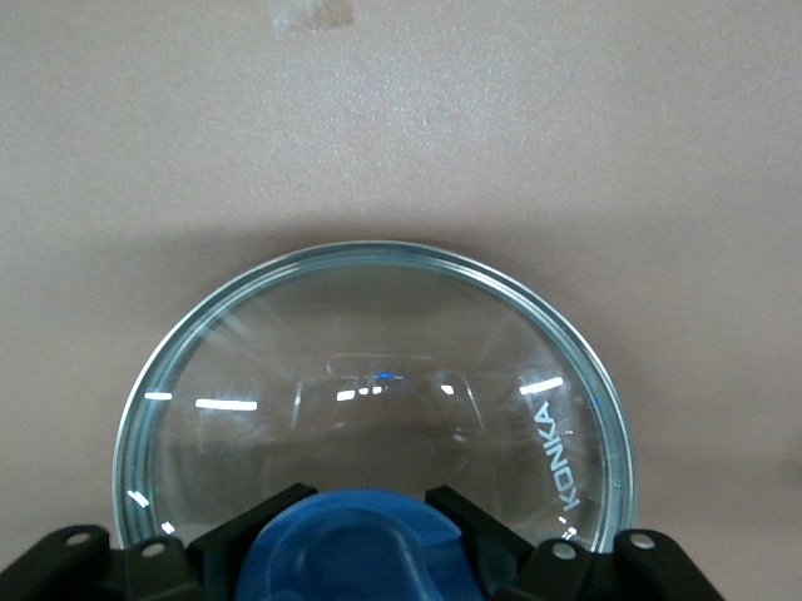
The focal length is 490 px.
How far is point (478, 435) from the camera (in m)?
0.17
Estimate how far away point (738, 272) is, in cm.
16.3
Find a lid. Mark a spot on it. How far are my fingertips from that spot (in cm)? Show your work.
Where the fingertips would meet: at (374, 489), depth ≈ 16.4 cm
Lid: at (394, 366), depth ≈ 16.5 cm
Ahead = object depth - fingertip depth = 16.5 - 16.4 = 0.1 cm
Right of the fingertips ≈ 0.7 cm
Down from the fingertips ≈ -4.2 cm
Straight-line distance = √(ahead² + right² + down²) = √(0.1² + 0.7² + (-4.2)²) = 4.3 cm
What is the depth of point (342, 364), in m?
0.16
